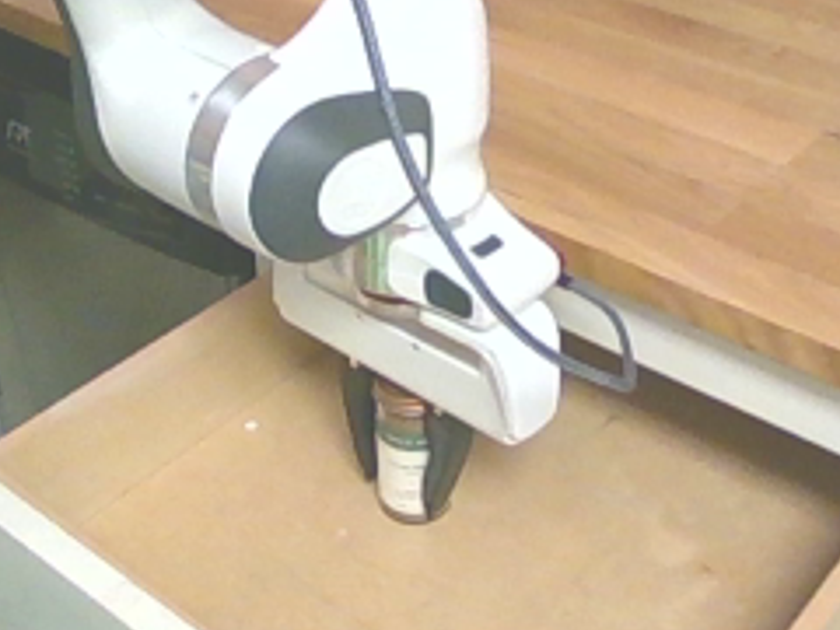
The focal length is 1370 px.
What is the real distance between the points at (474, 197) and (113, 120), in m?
0.19
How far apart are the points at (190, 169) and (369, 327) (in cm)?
19.0
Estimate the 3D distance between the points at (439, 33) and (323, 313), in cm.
22.4
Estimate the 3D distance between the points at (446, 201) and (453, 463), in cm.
18.8
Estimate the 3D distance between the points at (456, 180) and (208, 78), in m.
0.14
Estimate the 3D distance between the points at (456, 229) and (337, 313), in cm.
12.2
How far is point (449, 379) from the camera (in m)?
0.77
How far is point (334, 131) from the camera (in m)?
0.62
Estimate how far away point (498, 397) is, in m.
0.74
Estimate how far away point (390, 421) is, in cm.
85.3
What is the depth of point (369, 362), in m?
0.82
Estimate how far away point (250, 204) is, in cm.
62.9
